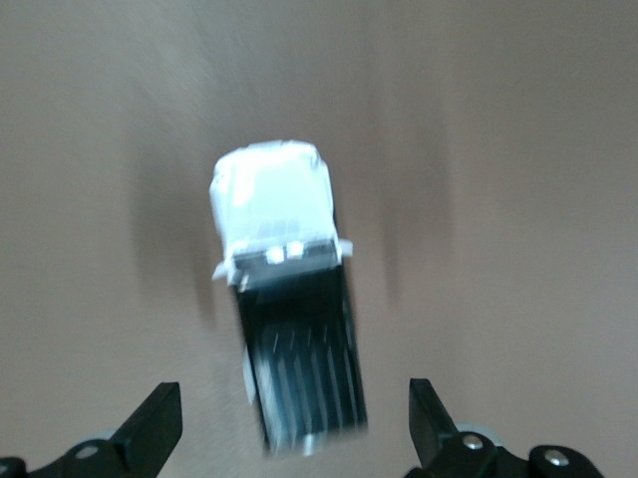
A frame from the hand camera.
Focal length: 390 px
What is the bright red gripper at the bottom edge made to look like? The gripper is black, not red
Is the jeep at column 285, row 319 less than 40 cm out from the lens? Yes
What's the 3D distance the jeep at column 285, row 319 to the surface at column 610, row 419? Close to 21.8 cm.
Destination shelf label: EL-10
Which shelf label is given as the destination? EL-10
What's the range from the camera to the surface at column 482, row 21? Looks like 19.8 cm.
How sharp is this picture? It is blurry, with the middle of the scene looking smeared and soft.
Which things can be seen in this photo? A toy vehicle, two black gripper fingers, a plain surface
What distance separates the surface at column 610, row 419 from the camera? Its depth is about 23.1 cm.
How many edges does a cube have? Twelve
